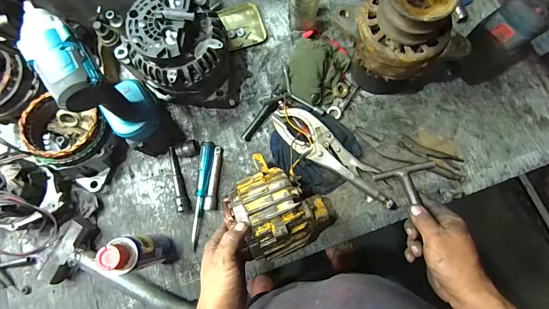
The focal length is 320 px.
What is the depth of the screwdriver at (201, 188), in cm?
58.5
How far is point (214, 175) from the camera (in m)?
0.59
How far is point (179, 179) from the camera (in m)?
0.59
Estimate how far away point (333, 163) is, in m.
0.56
